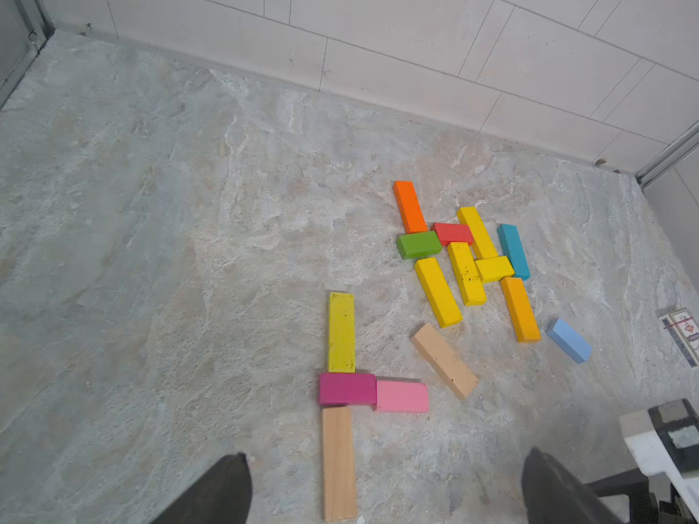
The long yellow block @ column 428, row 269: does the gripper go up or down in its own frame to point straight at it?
Shift down.

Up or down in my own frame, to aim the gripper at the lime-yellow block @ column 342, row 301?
Move down.

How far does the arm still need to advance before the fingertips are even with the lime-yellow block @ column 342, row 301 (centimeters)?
Approximately 27.0 centimeters.

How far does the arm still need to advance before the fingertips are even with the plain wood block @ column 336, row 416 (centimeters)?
Approximately 17.4 centimeters.

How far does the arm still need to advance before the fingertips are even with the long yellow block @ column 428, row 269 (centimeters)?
Approximately 33.8 centimeters.

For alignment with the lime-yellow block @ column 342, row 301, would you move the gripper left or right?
My answer: left.

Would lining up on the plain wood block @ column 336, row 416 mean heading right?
No.

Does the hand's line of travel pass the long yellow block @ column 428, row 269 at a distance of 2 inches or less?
No.

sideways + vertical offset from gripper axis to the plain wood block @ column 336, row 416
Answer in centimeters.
The gripper should go 5.1 centimeters left and 17.9 centimeters down.

